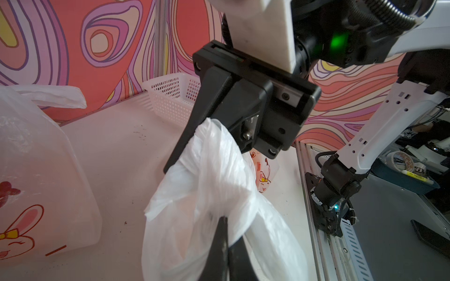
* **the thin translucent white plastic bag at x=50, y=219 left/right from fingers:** 24.1 cm left
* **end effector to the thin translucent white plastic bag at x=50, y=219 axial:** 8.4 cm
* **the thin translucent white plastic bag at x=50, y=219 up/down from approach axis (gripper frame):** 10.3 cm down
